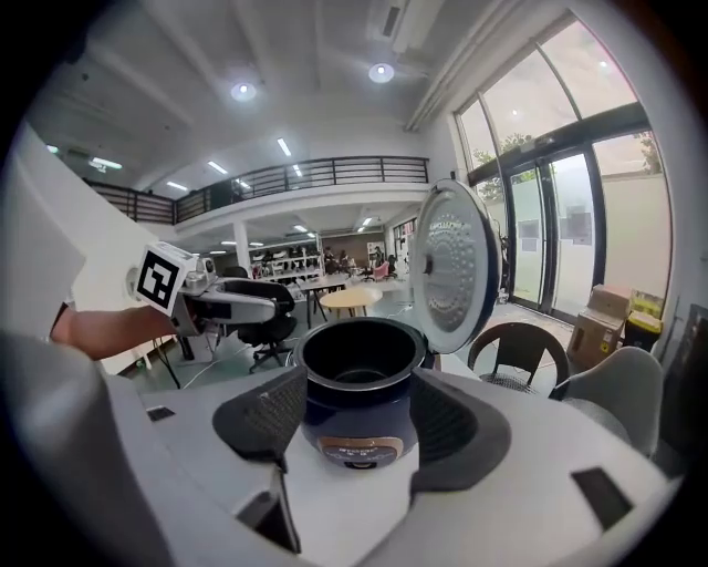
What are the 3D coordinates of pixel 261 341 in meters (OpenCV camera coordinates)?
(-1.189, 0.661, 1.910)

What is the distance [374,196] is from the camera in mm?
5196

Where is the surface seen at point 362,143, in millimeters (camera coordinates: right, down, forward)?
(218, -5280, 4998)

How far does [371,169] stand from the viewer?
521.9 centimetres

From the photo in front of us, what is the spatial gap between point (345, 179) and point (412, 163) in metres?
2.563

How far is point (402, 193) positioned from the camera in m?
5.173

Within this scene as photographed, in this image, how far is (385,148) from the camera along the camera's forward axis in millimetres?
5059

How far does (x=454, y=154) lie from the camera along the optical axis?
379.4 cm

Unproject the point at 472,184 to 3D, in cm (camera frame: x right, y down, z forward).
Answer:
(331.8, -297.9, 378.0)

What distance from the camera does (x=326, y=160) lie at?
5.086 meters

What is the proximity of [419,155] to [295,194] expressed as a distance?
4812 millimetres

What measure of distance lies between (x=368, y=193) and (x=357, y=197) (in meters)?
0.400

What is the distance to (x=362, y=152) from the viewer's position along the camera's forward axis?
5070 mm

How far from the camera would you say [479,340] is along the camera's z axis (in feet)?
3.164

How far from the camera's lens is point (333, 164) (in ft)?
16.698

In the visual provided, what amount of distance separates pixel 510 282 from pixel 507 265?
586mm
